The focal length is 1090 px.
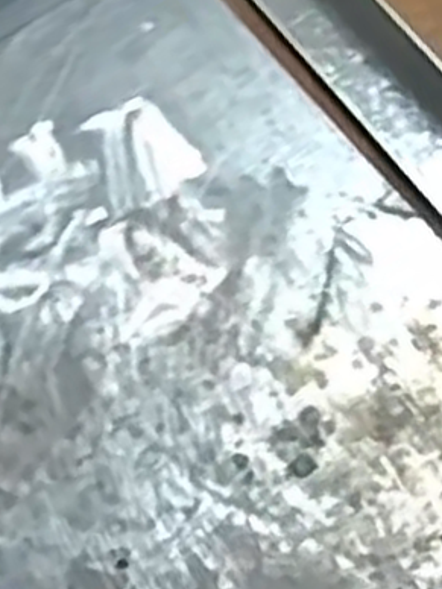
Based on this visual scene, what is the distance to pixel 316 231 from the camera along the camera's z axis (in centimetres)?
77.4

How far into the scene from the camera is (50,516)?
717 mm

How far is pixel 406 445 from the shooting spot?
0.72m

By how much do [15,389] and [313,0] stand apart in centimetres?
37.1

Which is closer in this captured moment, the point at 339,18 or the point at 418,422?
the point at 418,422

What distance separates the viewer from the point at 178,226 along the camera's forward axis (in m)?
0.77

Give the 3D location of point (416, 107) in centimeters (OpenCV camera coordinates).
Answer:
(14.3, -13.7, 78.4)

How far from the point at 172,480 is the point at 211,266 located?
14.8 cm

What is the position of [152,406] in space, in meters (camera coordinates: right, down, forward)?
(-0.046, 0.074, 0.737)

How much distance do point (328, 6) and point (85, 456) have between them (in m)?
0.39

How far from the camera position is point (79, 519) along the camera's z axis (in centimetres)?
71.6

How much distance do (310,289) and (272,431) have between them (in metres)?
0.10

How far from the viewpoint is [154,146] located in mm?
781

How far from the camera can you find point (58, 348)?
2.452ft

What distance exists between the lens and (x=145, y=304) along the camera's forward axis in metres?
0.76

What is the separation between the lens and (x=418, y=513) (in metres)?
0.71

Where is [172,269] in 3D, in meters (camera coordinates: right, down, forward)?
(-0.034, -0.018, 0.762)

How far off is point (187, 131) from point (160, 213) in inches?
2.91

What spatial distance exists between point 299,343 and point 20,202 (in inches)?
8.82
